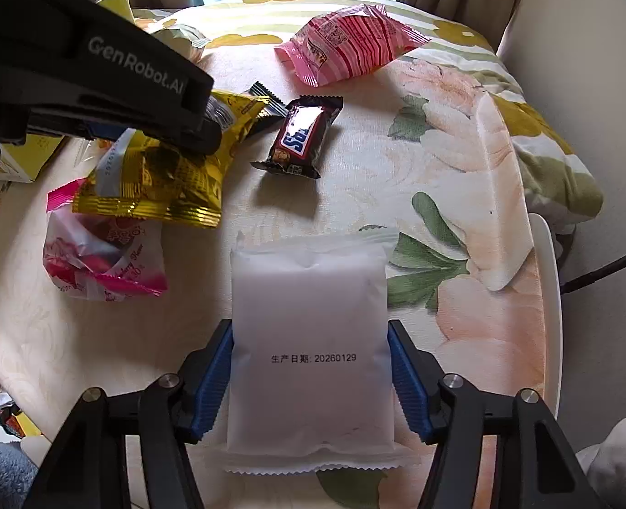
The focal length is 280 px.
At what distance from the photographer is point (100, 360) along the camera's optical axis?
11.2 centimetres

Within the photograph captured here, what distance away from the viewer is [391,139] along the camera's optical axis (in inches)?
6.50

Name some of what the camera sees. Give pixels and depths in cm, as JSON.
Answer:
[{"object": "white pack", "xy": [308, 331], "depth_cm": 10.0}]

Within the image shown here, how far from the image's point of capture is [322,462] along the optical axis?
0.082 m

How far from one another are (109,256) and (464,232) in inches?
7.06

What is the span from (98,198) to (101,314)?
6.9cm

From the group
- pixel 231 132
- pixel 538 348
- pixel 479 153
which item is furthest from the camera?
pixel 479 153

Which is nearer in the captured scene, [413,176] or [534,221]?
[534,221]

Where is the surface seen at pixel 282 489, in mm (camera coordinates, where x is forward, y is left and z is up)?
(90, 13, -103)

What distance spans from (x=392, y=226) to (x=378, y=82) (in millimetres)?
139

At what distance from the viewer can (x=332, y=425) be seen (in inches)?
3.47

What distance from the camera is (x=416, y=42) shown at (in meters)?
0.152

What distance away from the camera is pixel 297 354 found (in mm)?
98

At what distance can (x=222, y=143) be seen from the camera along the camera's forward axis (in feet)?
0.431

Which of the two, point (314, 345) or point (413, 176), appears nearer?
point (314, 345)

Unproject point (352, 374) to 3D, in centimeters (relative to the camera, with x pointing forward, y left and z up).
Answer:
(9.5, -1.5, -4.4)

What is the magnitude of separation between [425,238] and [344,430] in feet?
0.325

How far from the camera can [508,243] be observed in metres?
0.126
